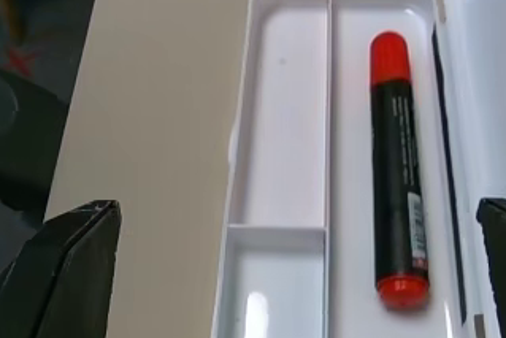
the marker located at (x=398, y=226) depth from viewpoint ... 0.22 meters.
